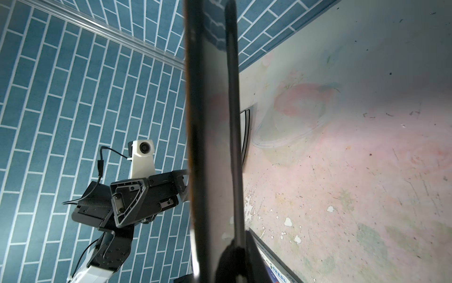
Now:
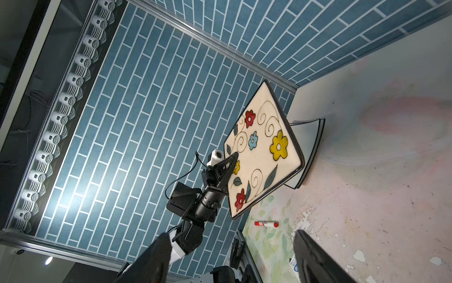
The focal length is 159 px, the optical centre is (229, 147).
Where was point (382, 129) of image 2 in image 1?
[289, 113]
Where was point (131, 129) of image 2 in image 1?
[28, 158]
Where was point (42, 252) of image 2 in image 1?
out of view
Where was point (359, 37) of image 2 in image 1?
[263, 34]
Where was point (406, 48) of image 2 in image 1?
[295, 44]
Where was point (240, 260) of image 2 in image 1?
hidden
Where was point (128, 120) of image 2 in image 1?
[19, 148]
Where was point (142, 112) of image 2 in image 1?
[41, 133]
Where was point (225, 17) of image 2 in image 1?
[131, 10]
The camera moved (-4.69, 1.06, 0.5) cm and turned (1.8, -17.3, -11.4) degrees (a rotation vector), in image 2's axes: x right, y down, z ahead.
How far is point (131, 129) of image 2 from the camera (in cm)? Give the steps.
Match in image 1: (28, 158)
Lens distortion: small
With the camera's turn undone = (28, 158) rotated by (-1.8, 17.3, 11.4) degrees = (121, 134)
Shift in x = 121 - 131 = -10 px
Pixels from centre = 121 - 229 = -108 px
Depth = (focal length · move right - pixels from centre · move ahead) / shift = (159 · (-4.69) - (-108) · 0.5) / (-10) = (-745.71 - (-54)) / (-10) = -691.71 / (-10) = 69.2 cm
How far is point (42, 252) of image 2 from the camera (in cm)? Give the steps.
Match in image 1: out of view, so can't triangulate
Depth by eye ≈ 65.0 cm
